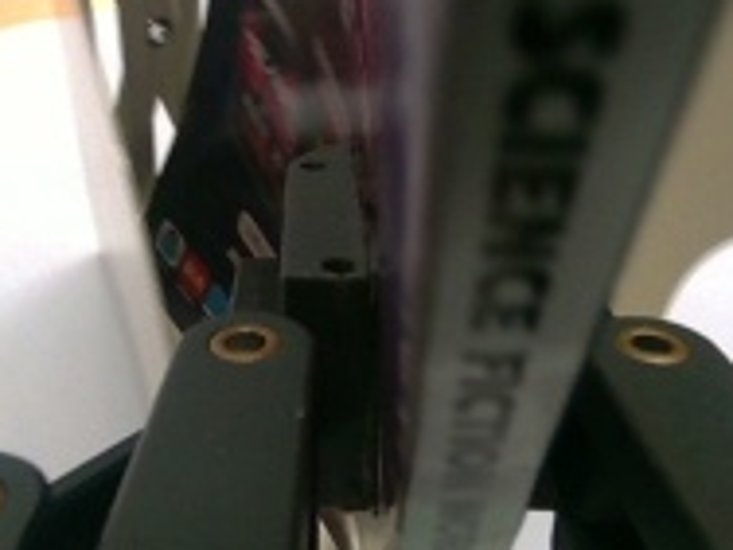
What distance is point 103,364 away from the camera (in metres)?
0.28

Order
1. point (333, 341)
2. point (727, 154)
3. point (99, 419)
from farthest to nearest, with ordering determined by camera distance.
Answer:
point (99, 419) > point (727, 154) > point (333, 341)

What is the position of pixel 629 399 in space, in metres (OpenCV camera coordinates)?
(0.022, 0.010, 0.071)

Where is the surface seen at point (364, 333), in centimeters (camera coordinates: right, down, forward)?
(0.0, 0.6, 8.8)

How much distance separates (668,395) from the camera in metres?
0.07

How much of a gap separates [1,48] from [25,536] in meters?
0.33

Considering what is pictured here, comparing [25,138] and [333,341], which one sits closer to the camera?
[333,341]

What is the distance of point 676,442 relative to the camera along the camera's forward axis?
0.07 m

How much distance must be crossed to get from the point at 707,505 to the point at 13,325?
0.26m

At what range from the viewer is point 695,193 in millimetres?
241

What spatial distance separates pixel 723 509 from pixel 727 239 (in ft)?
0.63

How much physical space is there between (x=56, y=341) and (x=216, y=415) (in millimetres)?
228

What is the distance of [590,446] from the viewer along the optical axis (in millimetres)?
76

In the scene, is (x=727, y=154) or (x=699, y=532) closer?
(x=699, y=532)

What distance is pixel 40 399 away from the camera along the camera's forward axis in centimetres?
26.7

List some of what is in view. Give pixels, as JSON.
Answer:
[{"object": "magazine", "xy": [438, 154]}]

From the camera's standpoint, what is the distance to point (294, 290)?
0.290ft

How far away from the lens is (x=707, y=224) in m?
0.24
